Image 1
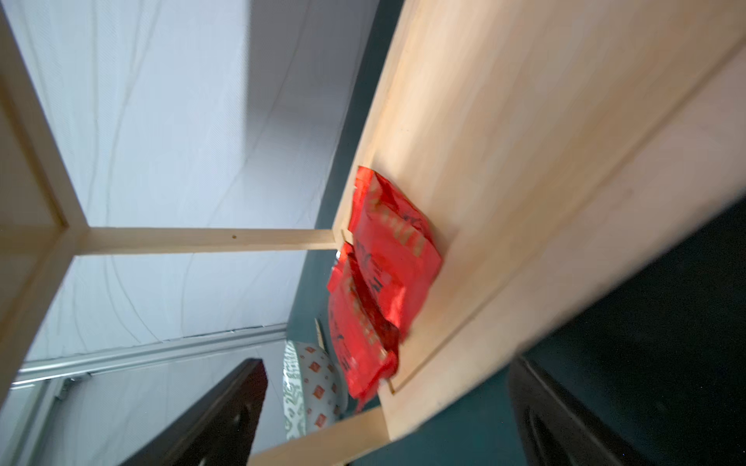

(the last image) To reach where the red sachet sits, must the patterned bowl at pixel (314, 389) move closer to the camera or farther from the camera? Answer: Closer.
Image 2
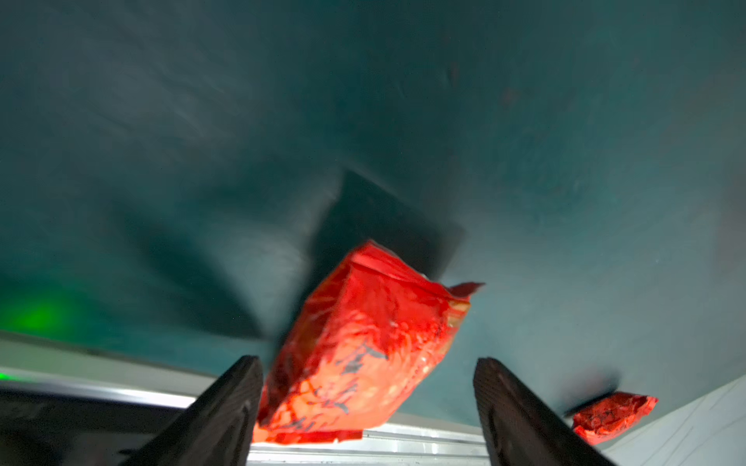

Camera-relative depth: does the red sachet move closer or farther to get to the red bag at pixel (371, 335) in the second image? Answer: Closer.
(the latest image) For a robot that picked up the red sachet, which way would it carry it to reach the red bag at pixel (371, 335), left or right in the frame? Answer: Left.
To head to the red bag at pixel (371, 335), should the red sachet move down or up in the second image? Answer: Up.
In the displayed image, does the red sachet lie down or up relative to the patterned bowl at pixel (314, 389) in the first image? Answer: Up.
